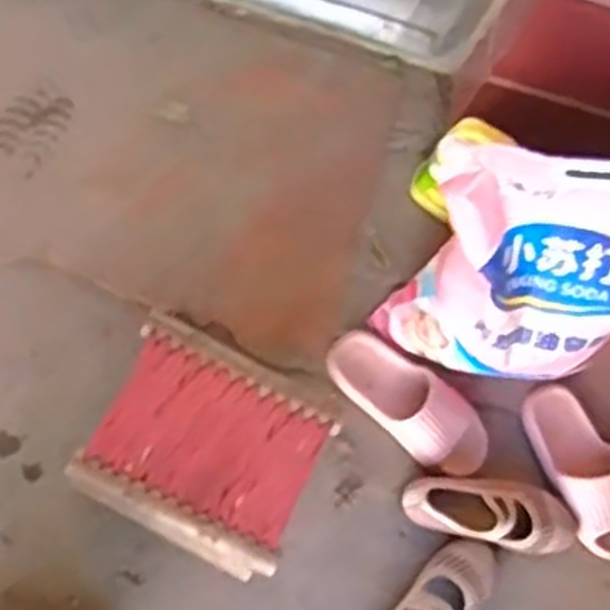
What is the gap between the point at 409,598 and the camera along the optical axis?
52.39 inches

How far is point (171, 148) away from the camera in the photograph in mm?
1490

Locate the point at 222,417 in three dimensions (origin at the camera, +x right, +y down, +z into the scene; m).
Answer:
(-0.106, 0.140, 1.207)

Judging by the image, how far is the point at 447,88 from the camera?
1.606 metres

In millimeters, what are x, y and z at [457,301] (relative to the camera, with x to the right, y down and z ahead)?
(196, -3, 1320)

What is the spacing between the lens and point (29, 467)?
4.428 ft

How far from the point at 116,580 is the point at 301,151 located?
2.274 ft

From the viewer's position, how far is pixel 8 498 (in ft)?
4.393

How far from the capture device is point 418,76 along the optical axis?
1.609 metres

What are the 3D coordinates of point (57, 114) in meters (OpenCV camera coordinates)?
(-0.387, -0.296, 1.485)

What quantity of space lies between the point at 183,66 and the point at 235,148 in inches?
6.08

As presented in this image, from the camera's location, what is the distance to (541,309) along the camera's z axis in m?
1.285

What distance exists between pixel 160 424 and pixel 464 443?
470 mm

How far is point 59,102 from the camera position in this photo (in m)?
1.482

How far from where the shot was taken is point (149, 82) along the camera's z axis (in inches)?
58.90

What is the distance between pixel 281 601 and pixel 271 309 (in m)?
0.422
